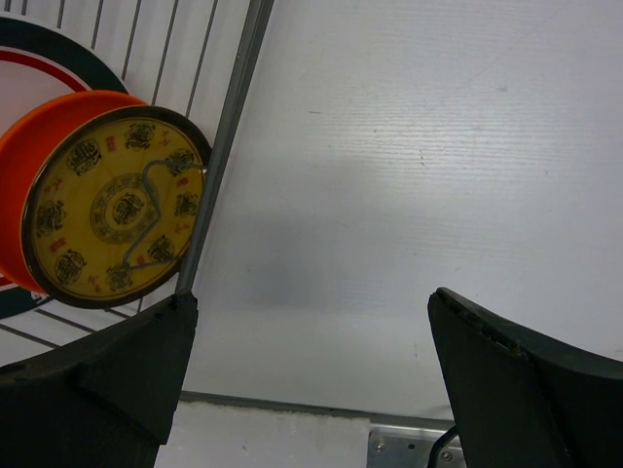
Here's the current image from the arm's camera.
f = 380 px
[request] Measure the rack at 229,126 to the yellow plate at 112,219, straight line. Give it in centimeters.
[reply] 11.7 centimeters
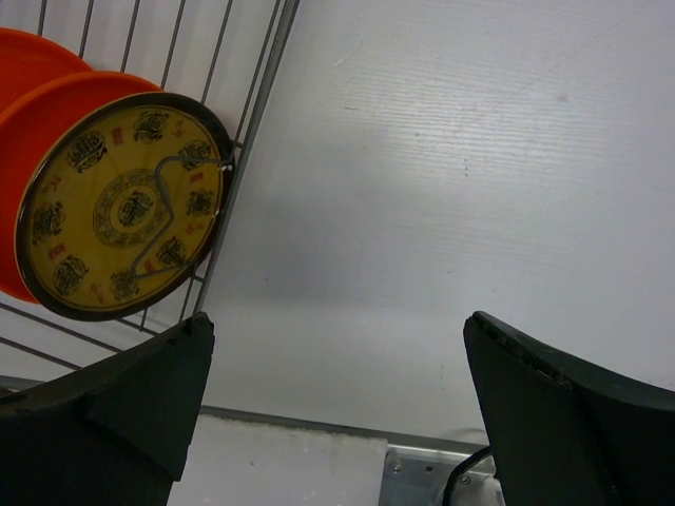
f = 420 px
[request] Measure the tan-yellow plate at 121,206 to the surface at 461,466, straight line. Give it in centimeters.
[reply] 31.8 centimeters
